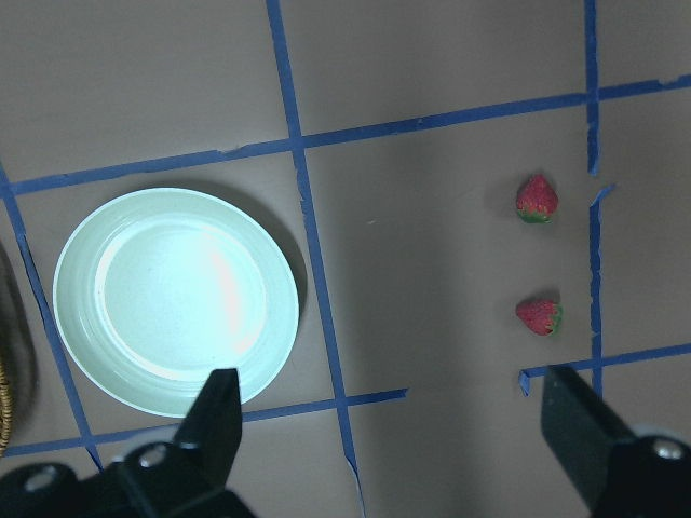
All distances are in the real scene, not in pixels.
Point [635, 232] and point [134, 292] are 43 centimeters apart.
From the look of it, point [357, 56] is 38 centimeters from the camera.
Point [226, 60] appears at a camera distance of 38 centimeters.
